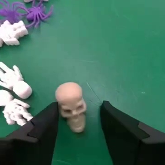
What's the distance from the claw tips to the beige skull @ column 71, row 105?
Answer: about 16 millimetres
